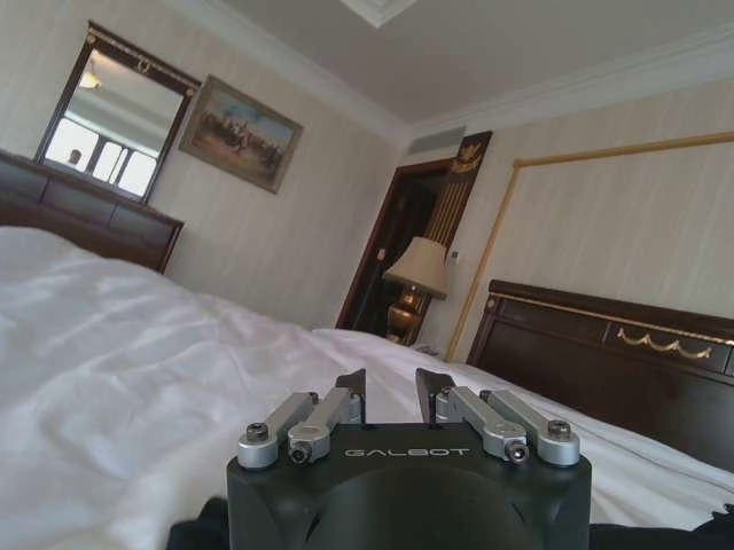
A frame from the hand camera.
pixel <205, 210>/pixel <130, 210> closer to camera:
pixel <130, 210>
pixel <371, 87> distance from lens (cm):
371
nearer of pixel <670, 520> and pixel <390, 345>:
pixel <670, 520>
